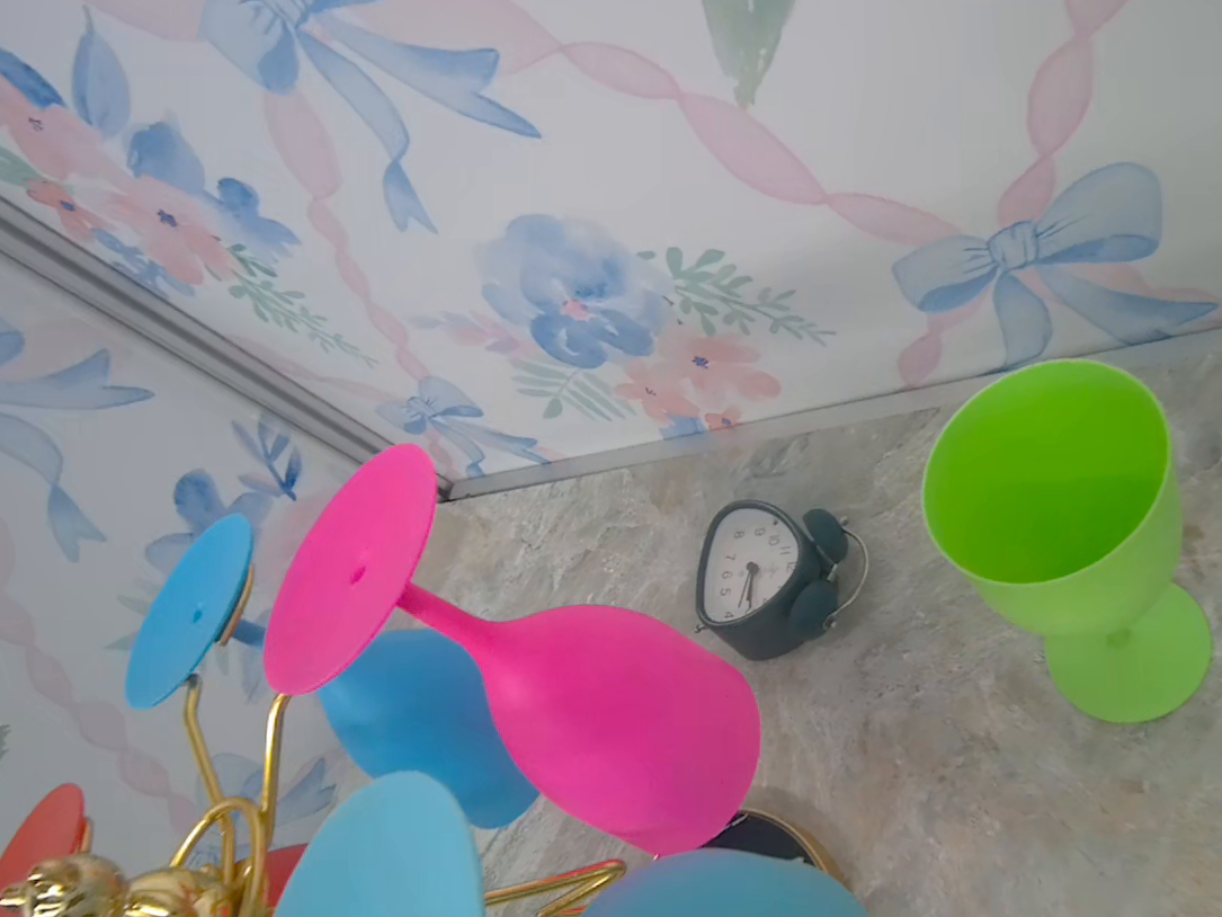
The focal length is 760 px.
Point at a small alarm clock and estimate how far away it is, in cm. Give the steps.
Position in the image: (770, 603)
Endpoints: (770, 658), (789, 515)
Size in pixels = √((789 - 770)² + (658 - 515)²) = 144 px
Physical size ≈ 8.6 cm
Depth = focal length × physical size / size in pixels = 760 × 8.6 / 144 = 45.4 cm
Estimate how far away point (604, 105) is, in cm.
40.9
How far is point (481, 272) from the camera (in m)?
0.551
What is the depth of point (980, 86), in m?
0.351
